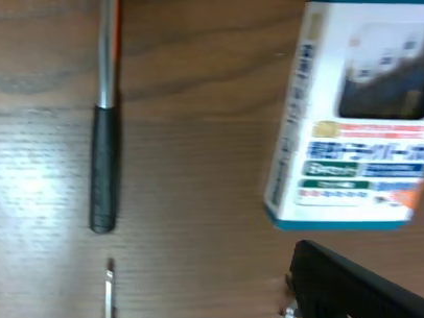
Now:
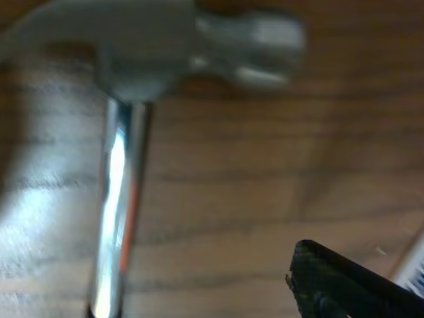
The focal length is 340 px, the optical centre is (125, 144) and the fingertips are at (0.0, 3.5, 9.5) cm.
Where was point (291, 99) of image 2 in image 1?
out of view
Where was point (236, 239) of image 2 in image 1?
[183, 49]
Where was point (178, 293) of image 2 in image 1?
[154, 99]
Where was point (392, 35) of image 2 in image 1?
out of view
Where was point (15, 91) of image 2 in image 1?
out of view
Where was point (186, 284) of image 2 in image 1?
[158, 88]
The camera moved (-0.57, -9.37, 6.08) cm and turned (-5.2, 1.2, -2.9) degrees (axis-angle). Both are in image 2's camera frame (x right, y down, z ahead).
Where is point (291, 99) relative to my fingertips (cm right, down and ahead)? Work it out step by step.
Same point in image 1: out of view, so can't triangulate
Depth by eye ≈ 8.5 cm
Right of the camera = (x - centre x) * depth / focal length = (291 - 125) * 8.5 / 340 = 4.2 cm
Down from the camera = (y - centre y) * depth / focal length = (99 - 144) * 8.5 / 340 = -1.1 cm
Offset = (right, down, depth) - fingertips = (4.2, -1.1, 8.5) - (0.0, 3.5, 9.5) = (4.2, -4.6, -1.0) cm
Between the fingers? no
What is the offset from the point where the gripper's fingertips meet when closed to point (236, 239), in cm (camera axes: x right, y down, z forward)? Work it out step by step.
Same point in image 1: (183, 49)
Lens distortion: small
With the camera's turn undone = (183, 49) rotated by (5.2, -1.2, 2.9) degrees = (183, 18)
Disparity in y = 18 - 239 = -221 px
Pixels from centre = 18 - 144 = -126 px
Depth = (focal length * move down - pixels from centre * move ahead) / disparity = (340 * (-9.37) - (-126) * 6.08) / (-221) = (-3185.8 - (-766.08)) / (-221) = -2419.72 / (-221) = 10.9 cm
Right of the camera = (x - centre x) * depth / focal length = (236 - 125) * 10.9 / 340 = 3.6 cm
Down from the camera = (y - centre y) * depth / focal length = (239 - 144) * 10.9 / 340 = 3.0 cm
Offset = (right, down, depth) - fingertips = (3.6, 3.0, 10.9) - (0.0, 3.5, 9.5) = (3.6, -0.5, 1.4) cm
Between the fingers? no
